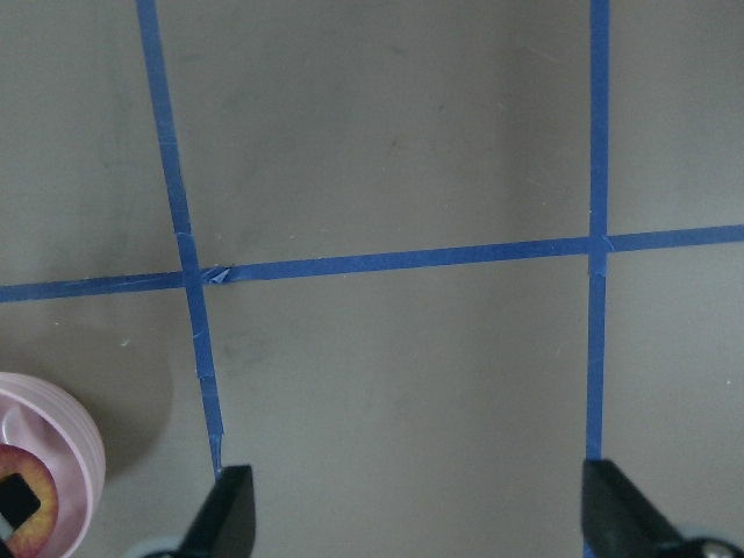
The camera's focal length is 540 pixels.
Input: how far to strafe and how far to raise or lower to aim at the apple
Give it in millimeters. Answer in a sentence.
Output: In the plane perpendicular to the gripper's axis, the tool must move to align with the apple by 185 millimetres to the left and 81 millimetres down.
Input: Quick check: fingertips to the apple, along the approach axis, how far in millimeters? Answer in a sentence.
Output: The approach depth from the fingertips to the apple is about 99 millimetres.
